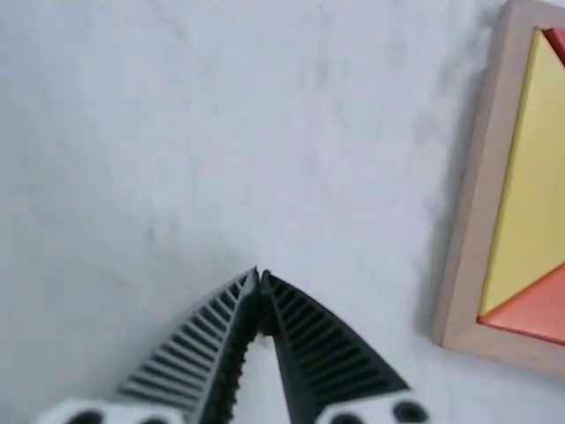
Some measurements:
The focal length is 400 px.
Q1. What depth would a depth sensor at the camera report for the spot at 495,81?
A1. It's 134 mm away.

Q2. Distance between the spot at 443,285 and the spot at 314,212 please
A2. My estimate is 48 mm.

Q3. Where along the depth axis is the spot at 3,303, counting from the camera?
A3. Close to 125 mm.

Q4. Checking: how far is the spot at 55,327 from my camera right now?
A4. It's 125 mm away.

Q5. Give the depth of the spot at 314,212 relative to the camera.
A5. 131 mm, roughly.

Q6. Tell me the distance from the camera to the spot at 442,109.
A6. About 135 mm.

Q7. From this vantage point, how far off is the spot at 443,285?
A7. Depth: 130 mm.

